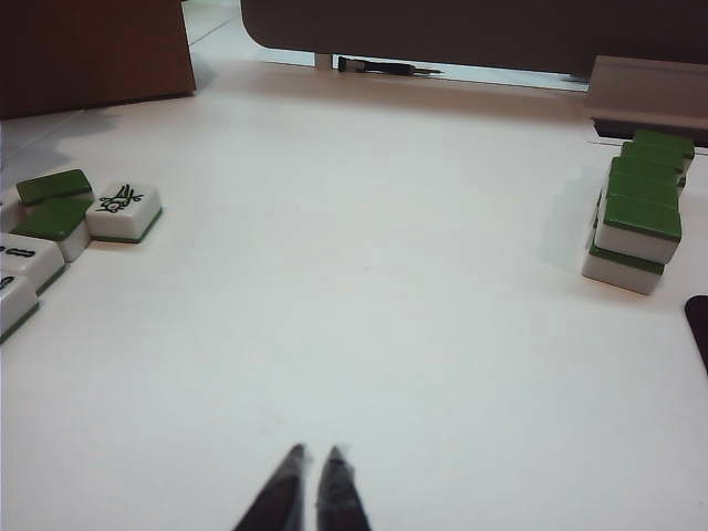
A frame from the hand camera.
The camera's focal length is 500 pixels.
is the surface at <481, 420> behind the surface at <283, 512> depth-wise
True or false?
true

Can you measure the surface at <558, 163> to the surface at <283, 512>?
45.6 centimeters

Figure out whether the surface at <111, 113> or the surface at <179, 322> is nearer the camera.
the surface at <179, 322>

